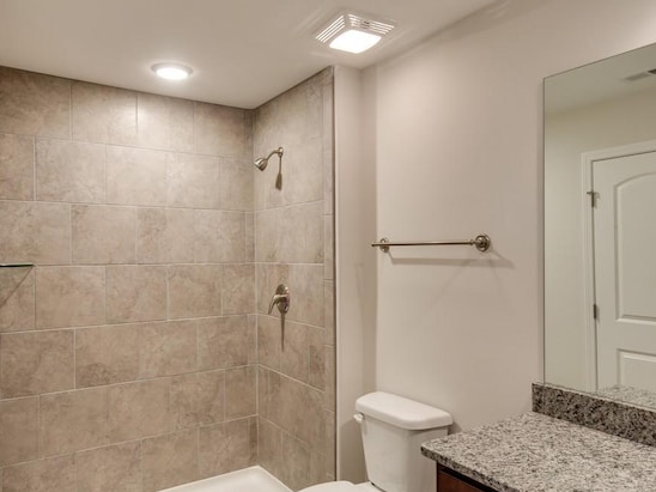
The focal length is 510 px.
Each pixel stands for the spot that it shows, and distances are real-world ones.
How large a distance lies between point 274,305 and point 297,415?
0.62 m

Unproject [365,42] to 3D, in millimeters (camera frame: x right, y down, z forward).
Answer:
(159, -857, 2141)

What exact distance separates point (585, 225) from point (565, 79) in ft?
1.57

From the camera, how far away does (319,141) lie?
257 centimetres

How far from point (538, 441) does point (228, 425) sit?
2.05m

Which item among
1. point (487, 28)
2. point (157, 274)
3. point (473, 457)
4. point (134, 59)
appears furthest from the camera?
point (157, 274)

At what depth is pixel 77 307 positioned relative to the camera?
8.51ft

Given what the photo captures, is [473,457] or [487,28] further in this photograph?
[487,28]

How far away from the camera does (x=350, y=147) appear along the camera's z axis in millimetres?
2492

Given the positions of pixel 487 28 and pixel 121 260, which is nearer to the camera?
pixel 487 28

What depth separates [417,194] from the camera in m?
2.21

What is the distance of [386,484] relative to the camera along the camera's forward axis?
2038mm

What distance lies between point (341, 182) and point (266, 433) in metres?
1.62

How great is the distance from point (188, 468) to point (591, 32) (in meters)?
2.85

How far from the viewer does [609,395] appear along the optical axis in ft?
5.02

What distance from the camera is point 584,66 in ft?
5.20

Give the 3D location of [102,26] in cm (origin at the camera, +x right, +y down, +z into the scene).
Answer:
(-90, -87, 202)

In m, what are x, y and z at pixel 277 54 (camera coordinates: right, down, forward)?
(-0.23, -0.87, 2.31)

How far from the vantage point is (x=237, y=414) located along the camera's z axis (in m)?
3.09

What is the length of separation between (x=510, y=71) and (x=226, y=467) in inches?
103

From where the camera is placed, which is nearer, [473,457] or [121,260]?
[473,457]

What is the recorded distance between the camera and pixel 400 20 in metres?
2.00

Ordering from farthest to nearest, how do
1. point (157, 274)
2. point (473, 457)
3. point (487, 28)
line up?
point (157, 274), point (487, 28), point (473, 457)
